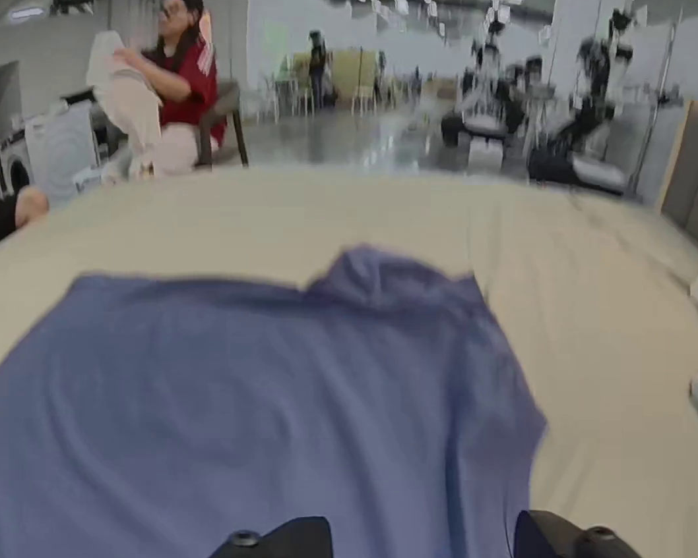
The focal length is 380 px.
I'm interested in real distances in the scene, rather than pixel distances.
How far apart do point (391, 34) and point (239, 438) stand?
276.63 inches

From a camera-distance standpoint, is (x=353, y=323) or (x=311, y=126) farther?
(x=311, y=126)

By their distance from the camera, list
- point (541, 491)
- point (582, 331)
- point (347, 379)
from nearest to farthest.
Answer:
point (541, 491)
point (347, 379)
point (582, 331)

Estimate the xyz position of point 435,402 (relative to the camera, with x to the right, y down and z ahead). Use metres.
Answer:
(0.074, 0.108, 0.310)

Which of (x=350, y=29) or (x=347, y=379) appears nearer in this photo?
(x=347, y=379)

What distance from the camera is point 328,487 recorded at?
0.25 m

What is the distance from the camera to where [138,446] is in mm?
283

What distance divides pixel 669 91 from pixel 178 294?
272.7cm

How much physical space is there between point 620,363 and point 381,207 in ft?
1.68

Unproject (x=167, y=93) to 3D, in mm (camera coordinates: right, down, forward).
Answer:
(-703, -713, 1248)

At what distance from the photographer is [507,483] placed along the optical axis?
232mm

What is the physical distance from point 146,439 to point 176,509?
8.1 cm

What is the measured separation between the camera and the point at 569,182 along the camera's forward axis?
6.978ft

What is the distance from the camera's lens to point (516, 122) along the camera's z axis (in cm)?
368.9

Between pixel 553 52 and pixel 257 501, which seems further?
pixel 553 52

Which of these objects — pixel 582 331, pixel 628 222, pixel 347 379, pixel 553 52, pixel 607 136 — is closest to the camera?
pixel 347 379

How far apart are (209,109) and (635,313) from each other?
1574 millimetres

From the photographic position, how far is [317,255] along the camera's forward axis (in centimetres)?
55.6

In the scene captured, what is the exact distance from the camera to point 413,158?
3.38 metres

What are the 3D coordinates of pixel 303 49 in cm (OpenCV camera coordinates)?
(-100.4, -420.3, 617.3)

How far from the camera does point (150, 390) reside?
1.116 ft

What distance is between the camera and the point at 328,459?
268 millimetres

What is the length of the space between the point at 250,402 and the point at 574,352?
34.0cm
